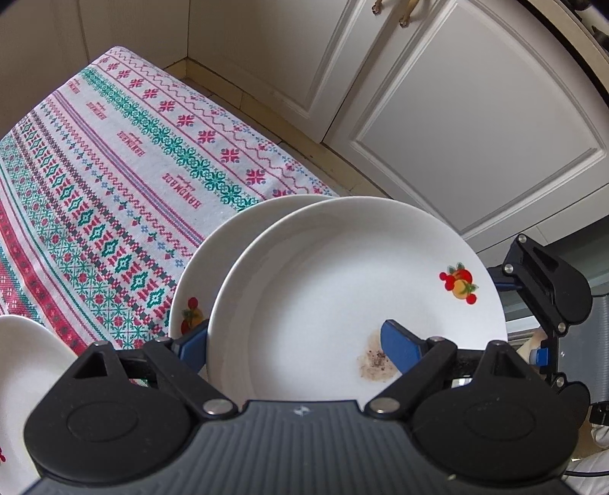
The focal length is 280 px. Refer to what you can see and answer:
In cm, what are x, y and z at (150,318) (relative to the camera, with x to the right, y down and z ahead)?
(-9.9, 4.1, 16.4)

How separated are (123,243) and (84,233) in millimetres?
38

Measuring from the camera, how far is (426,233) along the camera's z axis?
161 millimetres

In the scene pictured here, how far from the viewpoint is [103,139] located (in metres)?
0.190

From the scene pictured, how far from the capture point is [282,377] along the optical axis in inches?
5.52

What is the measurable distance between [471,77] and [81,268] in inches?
26.55

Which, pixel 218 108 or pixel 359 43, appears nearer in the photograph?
pixel 218 108

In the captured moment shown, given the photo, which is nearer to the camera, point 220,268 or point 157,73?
point 220,268

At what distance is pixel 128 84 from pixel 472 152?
67.3cm

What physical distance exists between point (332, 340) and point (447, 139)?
0.620 meters

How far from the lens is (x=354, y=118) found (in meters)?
0.692

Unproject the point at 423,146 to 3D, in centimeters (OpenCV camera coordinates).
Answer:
(30.7, -27.6, 63.1)

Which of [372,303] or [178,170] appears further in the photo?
[178,170]

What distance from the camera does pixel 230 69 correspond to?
78.2 cm

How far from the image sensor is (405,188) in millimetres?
774

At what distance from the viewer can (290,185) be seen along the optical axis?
221 millimetres

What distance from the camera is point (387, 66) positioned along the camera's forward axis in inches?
20.24
